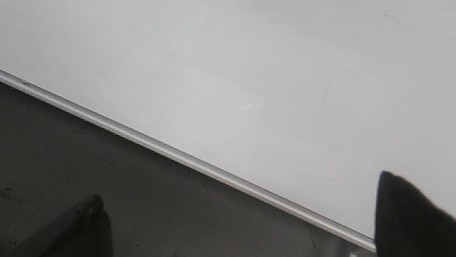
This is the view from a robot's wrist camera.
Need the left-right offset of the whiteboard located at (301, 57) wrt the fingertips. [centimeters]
For the whiteboard located at (301, 57): 6.1 cm right.

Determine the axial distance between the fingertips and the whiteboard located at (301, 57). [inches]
Around 11.8 in to go.

